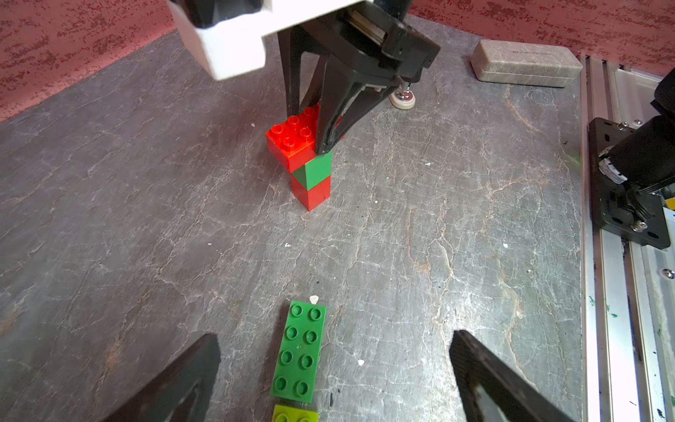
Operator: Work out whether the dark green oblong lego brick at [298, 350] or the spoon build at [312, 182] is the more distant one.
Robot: the spoon build
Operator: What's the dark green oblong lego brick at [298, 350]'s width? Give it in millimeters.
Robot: Around 32 mm, I'd say.
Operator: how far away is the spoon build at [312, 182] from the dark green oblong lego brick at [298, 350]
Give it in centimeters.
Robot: Somewhere around 13.9 cm.
